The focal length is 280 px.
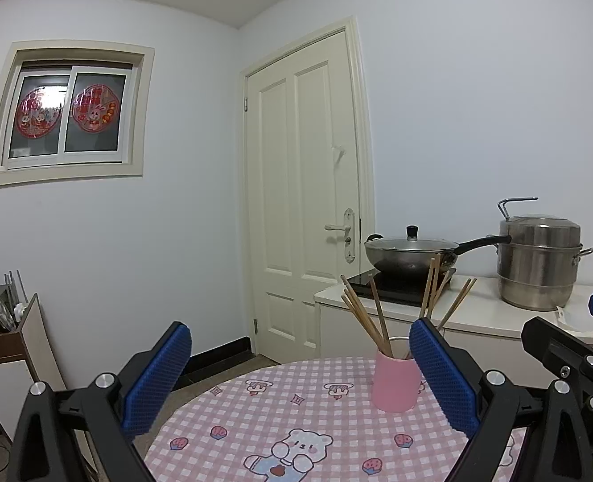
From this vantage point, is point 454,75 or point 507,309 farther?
point 454,75

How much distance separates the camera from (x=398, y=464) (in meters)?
0.25

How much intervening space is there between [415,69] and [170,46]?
1489 millimetres

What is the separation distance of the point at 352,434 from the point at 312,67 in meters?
1.56

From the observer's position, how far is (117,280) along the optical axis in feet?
4.12

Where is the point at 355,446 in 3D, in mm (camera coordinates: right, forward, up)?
(80, 297, -282)

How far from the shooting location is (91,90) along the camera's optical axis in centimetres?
109.1

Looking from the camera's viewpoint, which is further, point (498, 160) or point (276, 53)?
point (276, 53)

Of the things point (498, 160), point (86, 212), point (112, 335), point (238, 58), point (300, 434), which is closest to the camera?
point (300, 434)

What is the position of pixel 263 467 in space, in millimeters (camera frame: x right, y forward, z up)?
(-43, 263, -290)

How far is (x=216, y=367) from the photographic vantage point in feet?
5.42

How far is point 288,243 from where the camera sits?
1544 mm

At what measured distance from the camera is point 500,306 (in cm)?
56.9

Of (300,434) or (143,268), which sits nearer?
(300,434)

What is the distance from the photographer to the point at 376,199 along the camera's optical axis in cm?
114.8

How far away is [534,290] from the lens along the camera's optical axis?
489 mm

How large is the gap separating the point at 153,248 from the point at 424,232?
4.506 ft

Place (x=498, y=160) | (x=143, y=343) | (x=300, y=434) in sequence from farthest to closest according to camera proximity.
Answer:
(x=143, y=343) → (x=498, y=160) → (x=300, y=434)

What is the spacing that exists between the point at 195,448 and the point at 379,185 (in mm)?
1115

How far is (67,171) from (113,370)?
1.12 metres

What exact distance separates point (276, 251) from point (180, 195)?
0.66m

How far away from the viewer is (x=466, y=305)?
2.021ft

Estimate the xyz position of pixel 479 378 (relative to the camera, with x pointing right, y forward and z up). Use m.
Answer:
(0.059, 0.066, -0.044)
